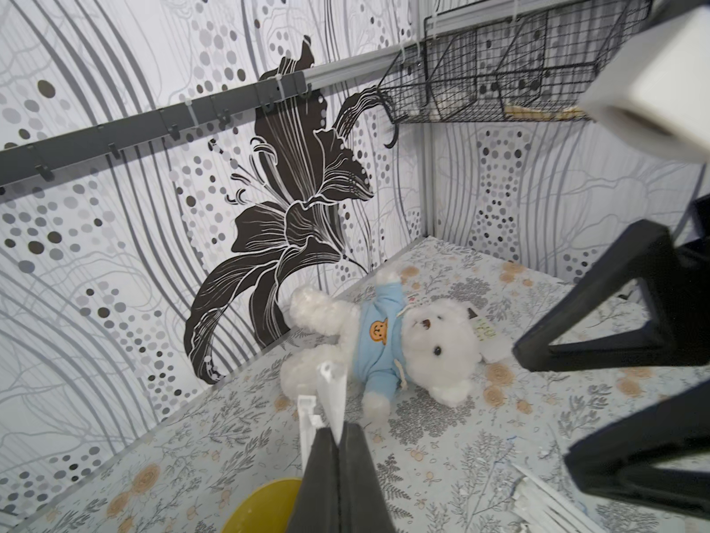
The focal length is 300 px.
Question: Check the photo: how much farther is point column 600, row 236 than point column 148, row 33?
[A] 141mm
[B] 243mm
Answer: [B]

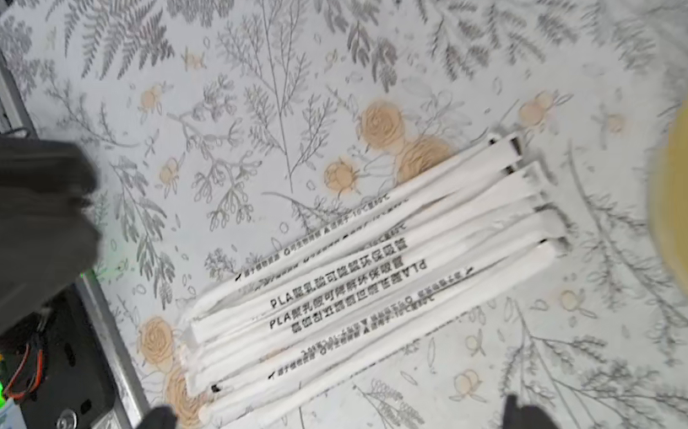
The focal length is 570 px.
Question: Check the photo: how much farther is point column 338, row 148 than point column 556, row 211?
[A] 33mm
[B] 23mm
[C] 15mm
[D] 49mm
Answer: [D]

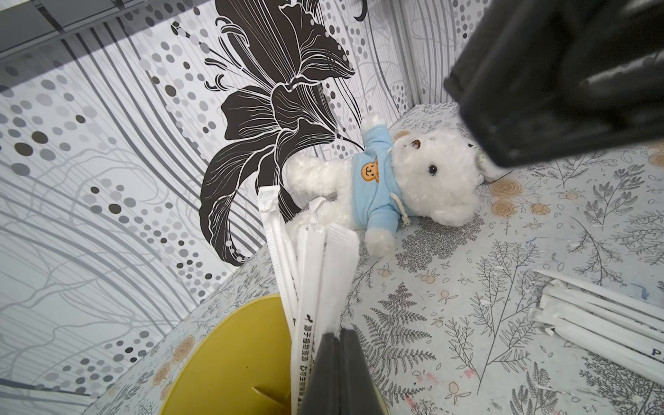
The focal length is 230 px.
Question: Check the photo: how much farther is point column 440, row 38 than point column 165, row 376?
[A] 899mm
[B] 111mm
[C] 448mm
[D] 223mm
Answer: [D]

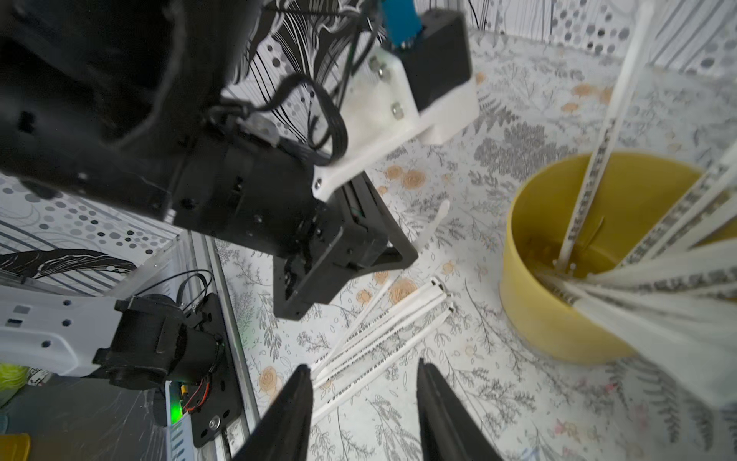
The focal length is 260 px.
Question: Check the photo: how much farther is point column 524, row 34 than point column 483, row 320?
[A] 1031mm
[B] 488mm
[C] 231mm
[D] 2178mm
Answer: [C]

